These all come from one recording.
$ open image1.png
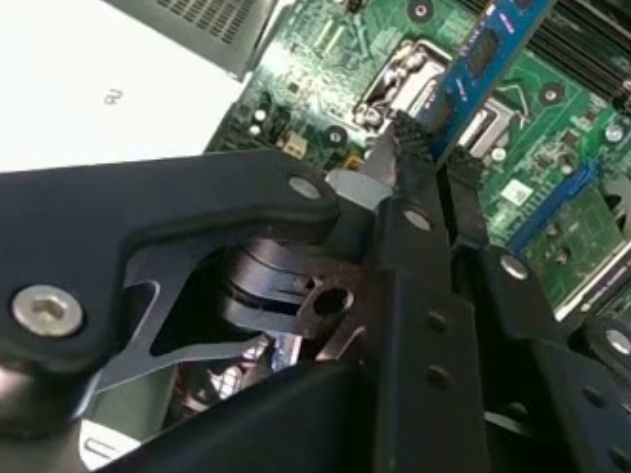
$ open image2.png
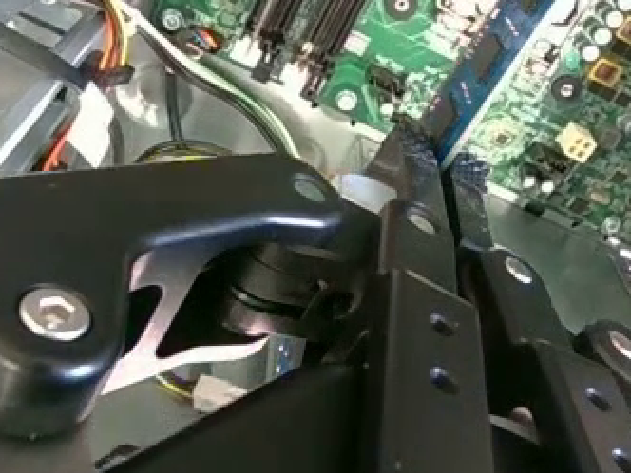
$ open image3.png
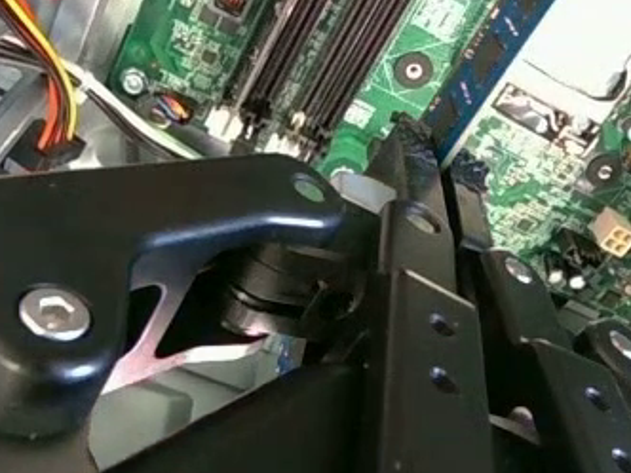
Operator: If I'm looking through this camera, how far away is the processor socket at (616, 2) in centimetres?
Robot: 20.9
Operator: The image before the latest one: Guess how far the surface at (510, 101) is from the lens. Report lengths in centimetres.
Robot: 29.5
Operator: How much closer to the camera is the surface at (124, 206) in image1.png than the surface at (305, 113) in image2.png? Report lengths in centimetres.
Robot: 21.8
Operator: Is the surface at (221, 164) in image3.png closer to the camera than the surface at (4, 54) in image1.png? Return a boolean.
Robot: True
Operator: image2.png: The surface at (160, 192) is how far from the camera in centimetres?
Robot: 9.9
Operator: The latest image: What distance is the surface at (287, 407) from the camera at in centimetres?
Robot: 7.9
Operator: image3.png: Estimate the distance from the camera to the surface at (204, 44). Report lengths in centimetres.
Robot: 22.4
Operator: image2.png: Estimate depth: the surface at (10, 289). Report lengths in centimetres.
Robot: 7.5
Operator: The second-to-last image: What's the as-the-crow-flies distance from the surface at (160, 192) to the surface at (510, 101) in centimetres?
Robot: 22.4
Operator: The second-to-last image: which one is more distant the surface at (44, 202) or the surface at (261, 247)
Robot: surface at (261, 247)
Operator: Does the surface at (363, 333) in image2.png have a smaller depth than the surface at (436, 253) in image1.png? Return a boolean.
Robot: True
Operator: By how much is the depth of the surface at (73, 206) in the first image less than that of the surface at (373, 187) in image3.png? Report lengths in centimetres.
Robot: 5.0
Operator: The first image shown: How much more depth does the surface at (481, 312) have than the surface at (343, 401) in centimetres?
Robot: 3.0
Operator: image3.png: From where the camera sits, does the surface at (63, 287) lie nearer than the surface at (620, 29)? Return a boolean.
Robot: True
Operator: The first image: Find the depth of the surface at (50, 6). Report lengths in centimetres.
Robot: 20.4
